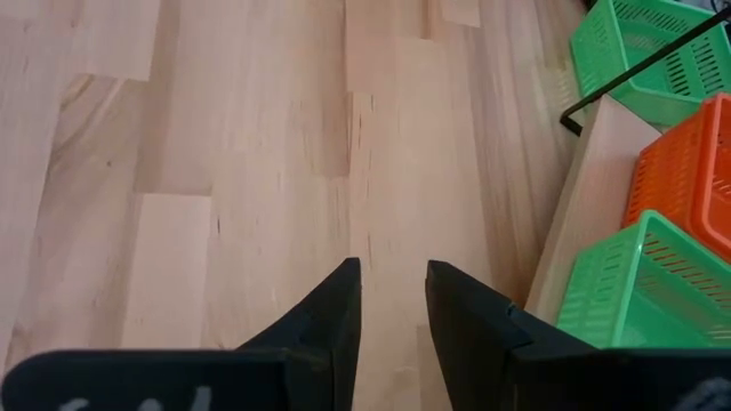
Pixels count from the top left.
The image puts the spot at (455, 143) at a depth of 31.1 cm.
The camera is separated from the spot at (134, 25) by 25.7 cm.
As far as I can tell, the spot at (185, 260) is 22.6 cm from the camera.
